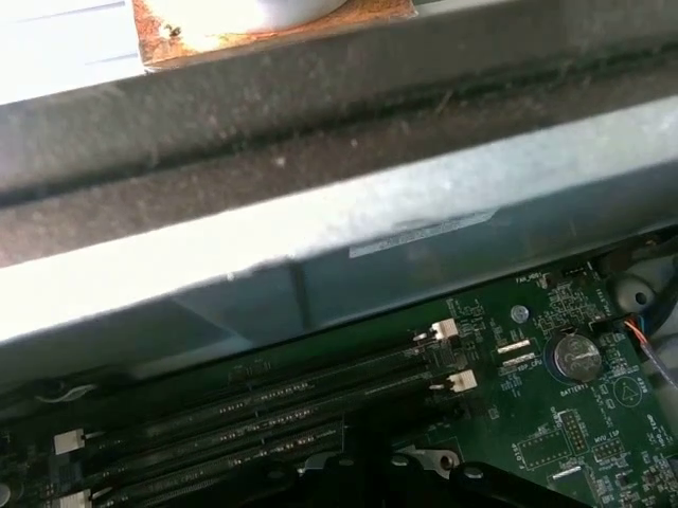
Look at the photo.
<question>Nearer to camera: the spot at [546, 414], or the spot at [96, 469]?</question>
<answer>the spot at [96, 469]</answer>
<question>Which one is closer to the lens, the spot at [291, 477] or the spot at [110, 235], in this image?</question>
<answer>the spot at [110, 235]</answer>
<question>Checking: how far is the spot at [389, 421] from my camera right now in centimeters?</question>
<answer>16.8cm</answer>
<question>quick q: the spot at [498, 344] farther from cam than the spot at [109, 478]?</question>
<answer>yes</answer>
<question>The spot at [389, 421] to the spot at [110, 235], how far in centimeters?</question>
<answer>15.6cm</answer>
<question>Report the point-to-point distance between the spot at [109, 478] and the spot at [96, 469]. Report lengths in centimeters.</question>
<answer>0.7cm</answer>
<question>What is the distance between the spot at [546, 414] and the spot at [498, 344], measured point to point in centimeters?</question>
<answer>3.4cm</answer>
